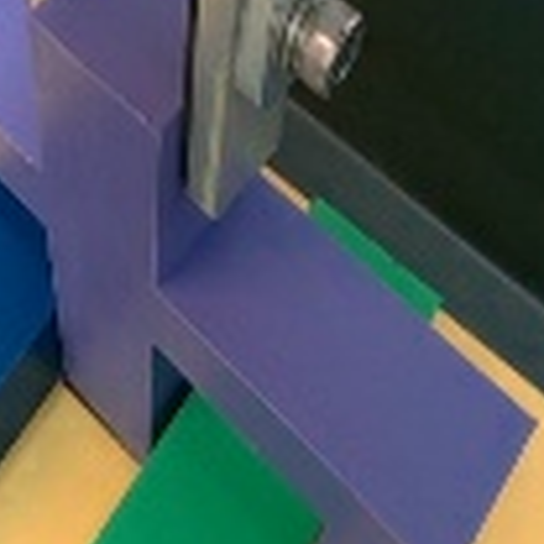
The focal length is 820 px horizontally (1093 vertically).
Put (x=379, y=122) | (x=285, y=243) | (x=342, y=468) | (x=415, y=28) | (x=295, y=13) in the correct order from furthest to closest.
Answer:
(x=379, y=122) > (x=415, y=28) > (x=285, y=243) > (x=342, y=468) > (x=295, y=13)

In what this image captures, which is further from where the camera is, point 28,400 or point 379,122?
point 379,122

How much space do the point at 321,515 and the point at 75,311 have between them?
70 mm

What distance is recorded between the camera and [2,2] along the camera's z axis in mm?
189

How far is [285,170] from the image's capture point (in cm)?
31.7

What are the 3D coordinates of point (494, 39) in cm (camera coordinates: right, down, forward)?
(6.9, -5.6, 27.7)

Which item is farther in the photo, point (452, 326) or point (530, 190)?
point (530, 190)

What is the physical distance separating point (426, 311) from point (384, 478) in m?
0.065

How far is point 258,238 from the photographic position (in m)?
0.169

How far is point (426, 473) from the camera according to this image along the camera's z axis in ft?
0.499

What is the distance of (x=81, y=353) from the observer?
7.91 inches

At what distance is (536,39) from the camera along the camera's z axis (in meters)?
0.271

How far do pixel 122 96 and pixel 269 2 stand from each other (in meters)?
0.032

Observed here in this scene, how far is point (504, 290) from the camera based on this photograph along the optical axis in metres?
0.310

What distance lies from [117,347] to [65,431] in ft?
0.114

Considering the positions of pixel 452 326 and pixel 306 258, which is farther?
pixel 452 326

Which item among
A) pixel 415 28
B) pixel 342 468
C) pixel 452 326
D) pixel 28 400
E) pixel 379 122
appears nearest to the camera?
pixel 342 468

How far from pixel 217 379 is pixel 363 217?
0.525 ft

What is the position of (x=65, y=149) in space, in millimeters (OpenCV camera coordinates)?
(-40, -18, 156)

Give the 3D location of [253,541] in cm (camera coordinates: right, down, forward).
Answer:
(-0.4, 4.4, 18.0)

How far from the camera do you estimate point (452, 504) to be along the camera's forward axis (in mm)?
151

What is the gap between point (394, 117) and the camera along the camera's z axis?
31.0 centimetres

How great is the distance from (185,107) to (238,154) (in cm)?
1.1
